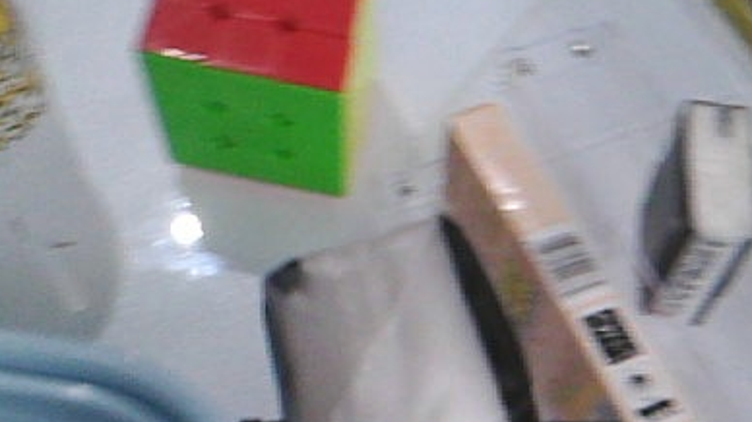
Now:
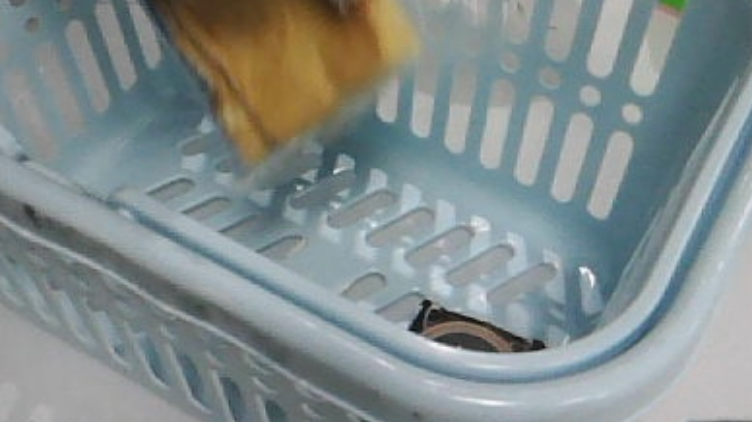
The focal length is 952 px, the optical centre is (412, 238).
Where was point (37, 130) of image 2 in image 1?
out of view
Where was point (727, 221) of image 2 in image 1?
out of view
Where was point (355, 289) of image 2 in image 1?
out of view
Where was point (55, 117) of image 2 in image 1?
out of view
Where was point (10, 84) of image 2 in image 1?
out of view
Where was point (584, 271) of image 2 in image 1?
out of view
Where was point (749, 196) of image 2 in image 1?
out of view
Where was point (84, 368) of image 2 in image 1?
out of view
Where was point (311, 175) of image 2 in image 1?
out of view
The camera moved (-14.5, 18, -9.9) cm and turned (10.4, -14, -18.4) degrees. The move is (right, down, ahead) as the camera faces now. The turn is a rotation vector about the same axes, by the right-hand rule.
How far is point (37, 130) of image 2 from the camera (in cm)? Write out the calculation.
In image 1: out of view, so can't triangulate
Depth ≈ 43.2 cm
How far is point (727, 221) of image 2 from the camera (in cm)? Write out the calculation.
In image 1: out of view, so can't triangulate
Depth ≈ 24.3 cm
